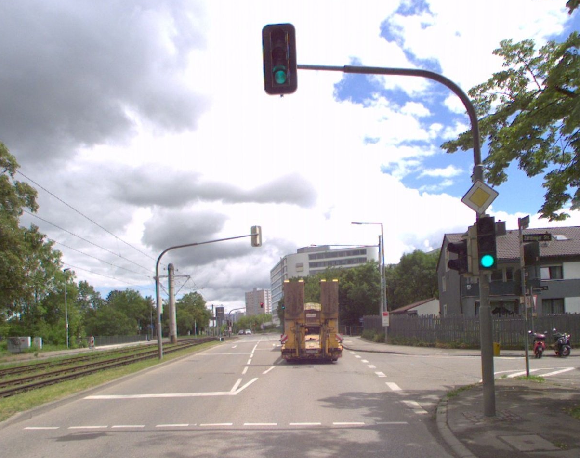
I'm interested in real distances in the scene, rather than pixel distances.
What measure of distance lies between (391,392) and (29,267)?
27.0m

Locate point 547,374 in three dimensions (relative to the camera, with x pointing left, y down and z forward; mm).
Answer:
(-7715, 4270, 13298)

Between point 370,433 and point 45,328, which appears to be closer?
point 370,433

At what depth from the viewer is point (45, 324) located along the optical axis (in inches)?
1925

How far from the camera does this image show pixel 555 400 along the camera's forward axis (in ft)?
25.8

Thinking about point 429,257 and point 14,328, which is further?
point 429,257

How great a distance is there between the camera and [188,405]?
8642 mm

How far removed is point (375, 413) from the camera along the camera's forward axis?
772cm

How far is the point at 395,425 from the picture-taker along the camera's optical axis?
6749 mm

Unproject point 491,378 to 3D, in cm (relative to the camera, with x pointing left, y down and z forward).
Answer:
(-570, 415, 1260)

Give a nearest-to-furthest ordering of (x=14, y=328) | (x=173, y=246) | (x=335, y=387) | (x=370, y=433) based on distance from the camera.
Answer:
(x=370, y=433), (x=335, y=387), (x=173, y=246), (x=14, y=328)

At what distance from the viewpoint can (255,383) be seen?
39.5 feet

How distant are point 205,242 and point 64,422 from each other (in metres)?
16.0

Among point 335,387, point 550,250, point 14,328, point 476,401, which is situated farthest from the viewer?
point 14,328

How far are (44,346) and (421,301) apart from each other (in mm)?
38850

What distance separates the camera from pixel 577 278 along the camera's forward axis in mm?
35227

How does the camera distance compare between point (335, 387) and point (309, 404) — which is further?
point (335, 387)

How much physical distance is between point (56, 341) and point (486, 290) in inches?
1604

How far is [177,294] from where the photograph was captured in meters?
49.4

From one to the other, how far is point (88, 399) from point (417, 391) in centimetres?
742

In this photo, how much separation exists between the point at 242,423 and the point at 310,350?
12133 millimetres

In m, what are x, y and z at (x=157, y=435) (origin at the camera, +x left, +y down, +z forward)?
(1.89, 2.88, 6.26)

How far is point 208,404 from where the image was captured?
29.0 feet
